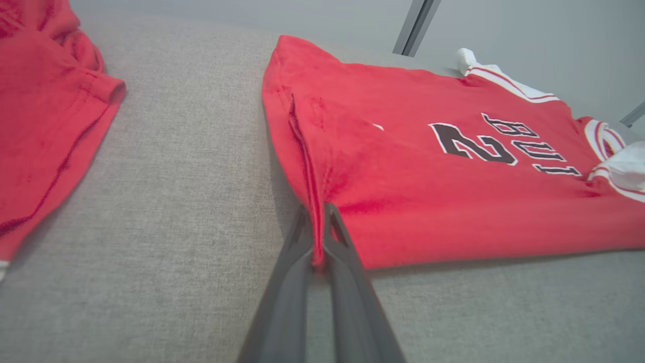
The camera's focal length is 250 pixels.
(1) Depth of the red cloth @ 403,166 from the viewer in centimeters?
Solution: 16.0
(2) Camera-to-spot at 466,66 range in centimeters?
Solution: 31.9
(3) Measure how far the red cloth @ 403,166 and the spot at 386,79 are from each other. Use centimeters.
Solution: 12.4
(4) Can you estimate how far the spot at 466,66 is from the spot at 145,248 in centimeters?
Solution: 38.2
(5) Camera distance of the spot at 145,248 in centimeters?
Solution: 11.6
